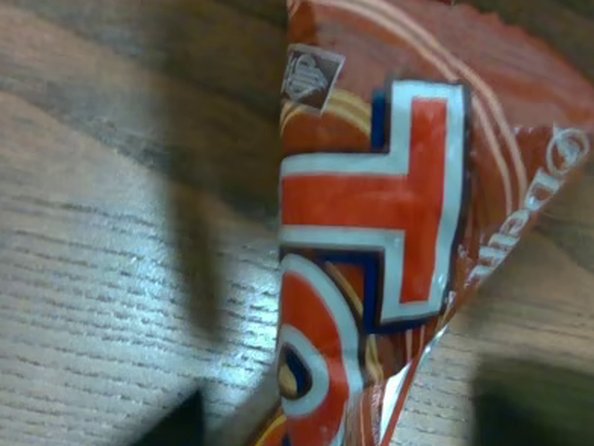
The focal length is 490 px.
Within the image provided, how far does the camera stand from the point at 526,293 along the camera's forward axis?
0.331ft

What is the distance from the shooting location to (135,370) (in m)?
0.11

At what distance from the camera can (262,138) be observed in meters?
0.09

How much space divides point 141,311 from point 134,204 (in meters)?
0.02

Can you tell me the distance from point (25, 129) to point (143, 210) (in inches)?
0.96

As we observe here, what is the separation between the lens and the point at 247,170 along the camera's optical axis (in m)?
0.09

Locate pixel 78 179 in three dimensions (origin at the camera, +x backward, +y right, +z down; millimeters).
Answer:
(-95, -40, -8)

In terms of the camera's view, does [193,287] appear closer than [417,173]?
No

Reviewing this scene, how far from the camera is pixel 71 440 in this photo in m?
0.12

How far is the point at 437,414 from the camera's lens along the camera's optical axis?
4.39 inches

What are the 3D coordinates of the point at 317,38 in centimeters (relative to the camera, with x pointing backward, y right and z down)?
(-7.1, 0.3, -2.7)

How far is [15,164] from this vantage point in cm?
9.4

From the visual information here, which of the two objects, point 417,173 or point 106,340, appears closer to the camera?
point 417,173

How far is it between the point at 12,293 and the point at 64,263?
0.51 inches

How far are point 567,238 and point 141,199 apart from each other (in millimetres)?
85

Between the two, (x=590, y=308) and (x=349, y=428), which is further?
(x=590, y=308)

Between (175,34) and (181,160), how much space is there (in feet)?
0.07

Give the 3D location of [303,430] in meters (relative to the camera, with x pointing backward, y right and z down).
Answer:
(-0.076, 0.001, 0.032)

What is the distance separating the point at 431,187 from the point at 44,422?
10.0cm

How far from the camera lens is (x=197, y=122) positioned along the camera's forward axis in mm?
91

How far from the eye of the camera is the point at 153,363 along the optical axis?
108mm
